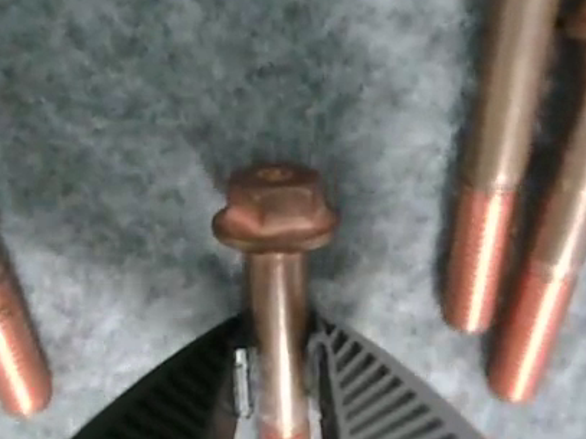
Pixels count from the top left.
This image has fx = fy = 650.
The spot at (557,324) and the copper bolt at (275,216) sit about 7.1 cm from each other.
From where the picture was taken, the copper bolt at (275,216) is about 11.5 cm away.
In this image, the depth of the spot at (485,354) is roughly 15.5 cm.
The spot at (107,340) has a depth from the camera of 15.0 cm.
